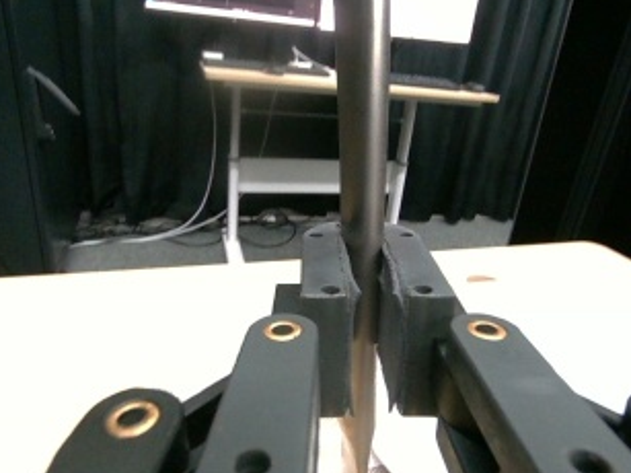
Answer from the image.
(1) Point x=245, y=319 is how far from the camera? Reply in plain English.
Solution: From the lens, point x=245, y=319 is about 38.9 cm away.
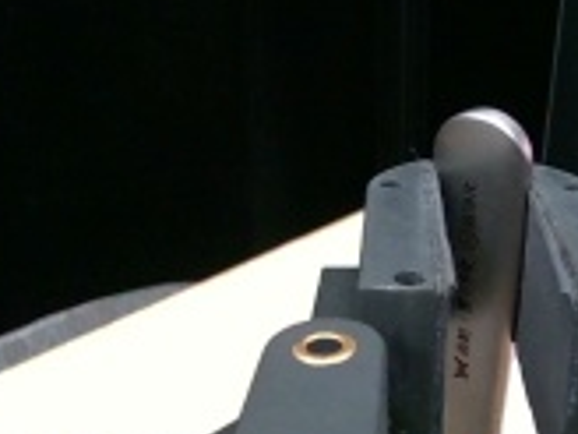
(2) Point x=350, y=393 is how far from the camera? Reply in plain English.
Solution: From the lens, point x=350, y=393 is about 6.5 cm away.
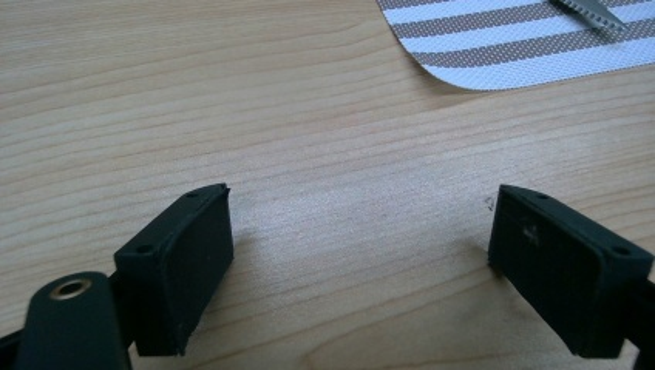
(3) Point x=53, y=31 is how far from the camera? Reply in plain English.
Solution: From the lens, point x=53, y=31 is about 15.0 cm away.
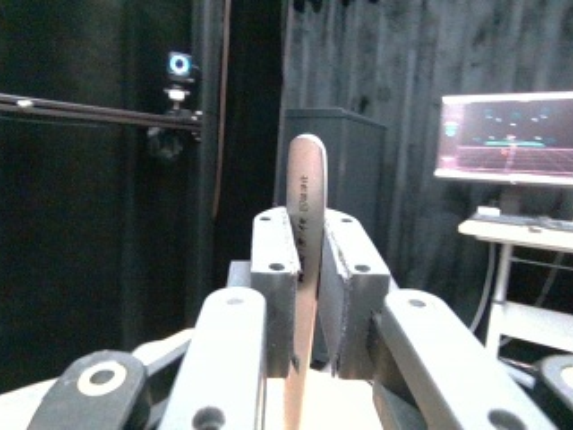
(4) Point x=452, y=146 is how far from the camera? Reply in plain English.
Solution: From the lens, point x=452, y=146 is about 170.2 cm away.
